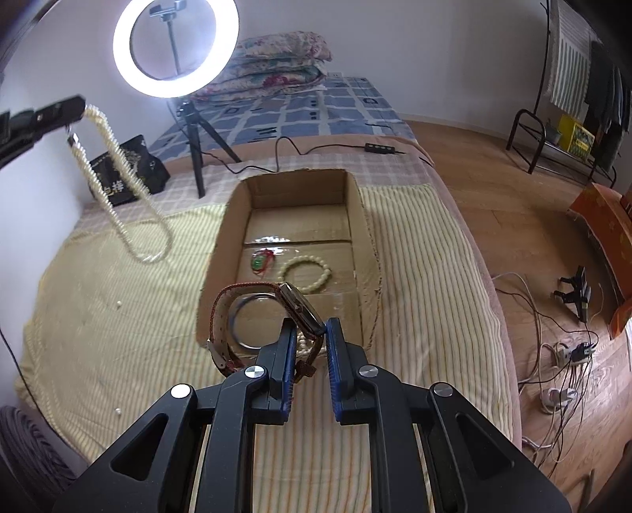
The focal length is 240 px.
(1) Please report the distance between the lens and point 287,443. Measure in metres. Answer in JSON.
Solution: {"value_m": 0.190}
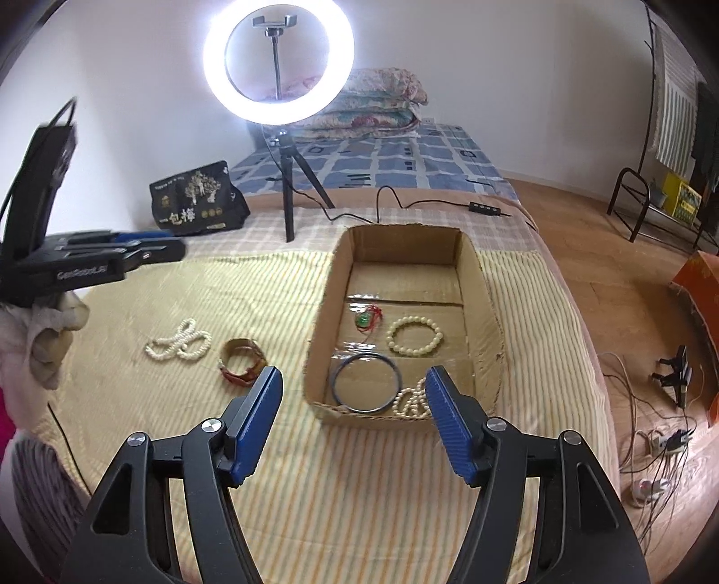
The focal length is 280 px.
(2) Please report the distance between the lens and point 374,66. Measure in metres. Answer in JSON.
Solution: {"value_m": 1.140}
